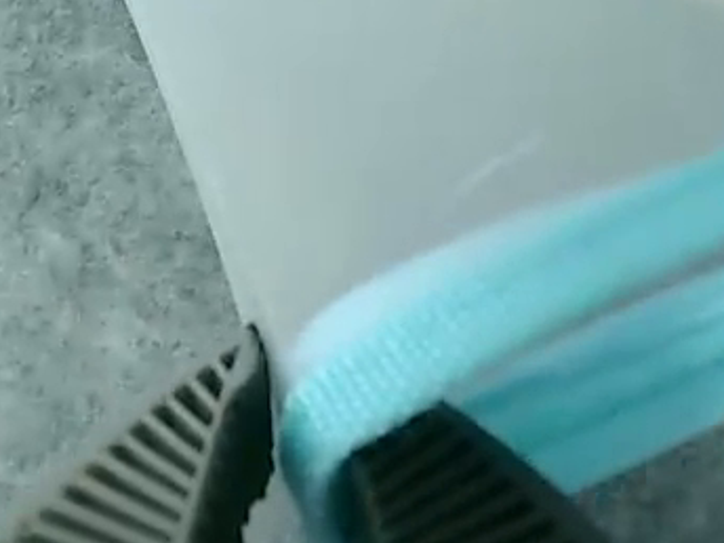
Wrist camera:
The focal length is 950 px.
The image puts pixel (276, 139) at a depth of 18.4 cm.
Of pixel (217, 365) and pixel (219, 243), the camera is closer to pixel (217, 365).
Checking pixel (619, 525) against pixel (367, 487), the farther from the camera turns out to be pixel (619, 525).
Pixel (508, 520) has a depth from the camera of 9.2 cm.
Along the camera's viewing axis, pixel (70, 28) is 21.7 cm out.
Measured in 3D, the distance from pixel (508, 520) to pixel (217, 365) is 4.2 cm.
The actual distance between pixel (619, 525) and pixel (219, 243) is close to 8.9 cm.
